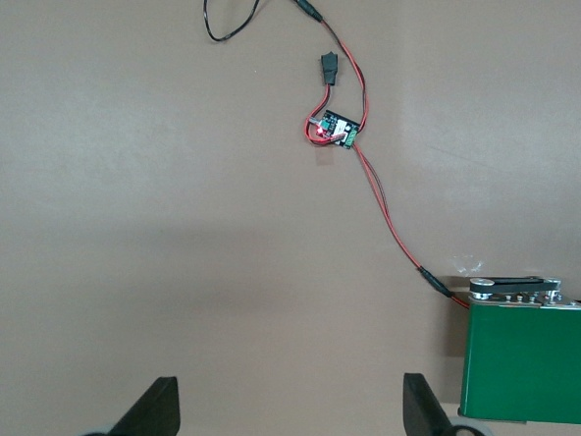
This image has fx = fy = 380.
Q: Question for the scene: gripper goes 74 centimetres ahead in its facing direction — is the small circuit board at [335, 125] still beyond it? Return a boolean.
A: false
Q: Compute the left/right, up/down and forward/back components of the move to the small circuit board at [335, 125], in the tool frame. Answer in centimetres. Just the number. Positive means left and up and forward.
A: -3, 18, 34
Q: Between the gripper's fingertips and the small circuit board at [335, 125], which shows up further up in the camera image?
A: the small circuit board at [335, 125]
